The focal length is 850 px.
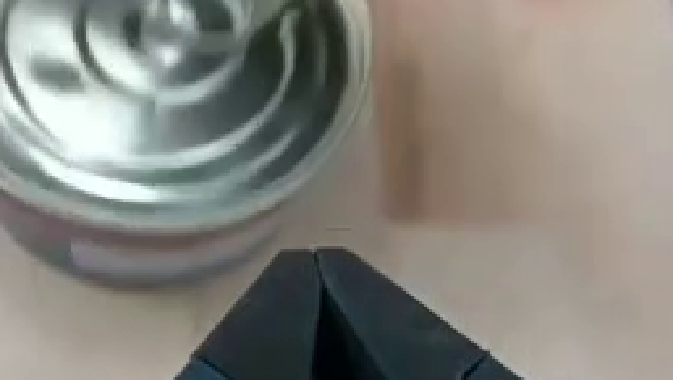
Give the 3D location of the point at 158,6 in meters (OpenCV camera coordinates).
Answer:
(-0.034, -0.035, 0.156)

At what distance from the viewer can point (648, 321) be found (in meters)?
0.204

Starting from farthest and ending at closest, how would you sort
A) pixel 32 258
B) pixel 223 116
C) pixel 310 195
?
pixel 310 195 > pixel 32 258 > pixel 223 116

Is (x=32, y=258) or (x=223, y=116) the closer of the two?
(x=223, y=116)

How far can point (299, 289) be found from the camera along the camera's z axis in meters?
0.092

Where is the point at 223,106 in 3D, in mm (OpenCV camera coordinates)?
(-21, -16, 155)

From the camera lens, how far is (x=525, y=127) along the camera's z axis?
0.219 m

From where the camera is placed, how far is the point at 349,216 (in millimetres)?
197

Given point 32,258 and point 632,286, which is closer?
point 32,258

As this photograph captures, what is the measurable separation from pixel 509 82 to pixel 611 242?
1.85 inches

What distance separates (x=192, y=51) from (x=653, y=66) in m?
0.138

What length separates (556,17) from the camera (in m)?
0.236

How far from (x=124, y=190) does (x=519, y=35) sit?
0.127m

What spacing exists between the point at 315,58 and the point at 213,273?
5.2 cm

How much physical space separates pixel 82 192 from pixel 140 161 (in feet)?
0.038

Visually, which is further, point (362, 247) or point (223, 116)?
point (362, 247)

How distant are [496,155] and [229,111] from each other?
0.083 metres

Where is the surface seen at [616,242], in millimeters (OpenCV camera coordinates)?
(66, 12, 211)

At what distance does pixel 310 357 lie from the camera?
0.076 meters

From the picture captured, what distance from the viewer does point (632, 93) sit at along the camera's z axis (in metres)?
0.231

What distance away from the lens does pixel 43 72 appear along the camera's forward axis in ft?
0.485

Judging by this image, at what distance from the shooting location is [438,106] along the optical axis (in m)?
0.215

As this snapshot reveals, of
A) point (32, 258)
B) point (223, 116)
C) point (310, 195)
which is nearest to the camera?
point (223, 116)
